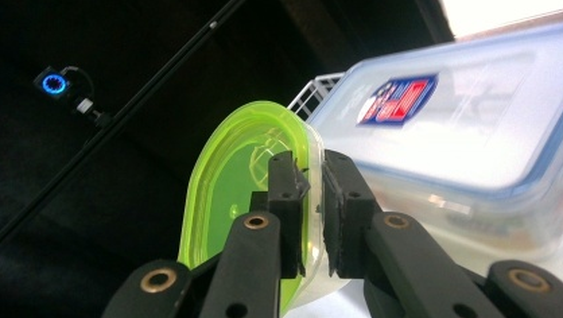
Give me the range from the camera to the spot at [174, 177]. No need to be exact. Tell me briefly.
Maybe 1178 mm.

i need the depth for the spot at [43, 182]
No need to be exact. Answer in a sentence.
The camera is 954 mm from the spot at [43, 182].

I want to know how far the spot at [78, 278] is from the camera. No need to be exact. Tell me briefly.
1048 mm or so.

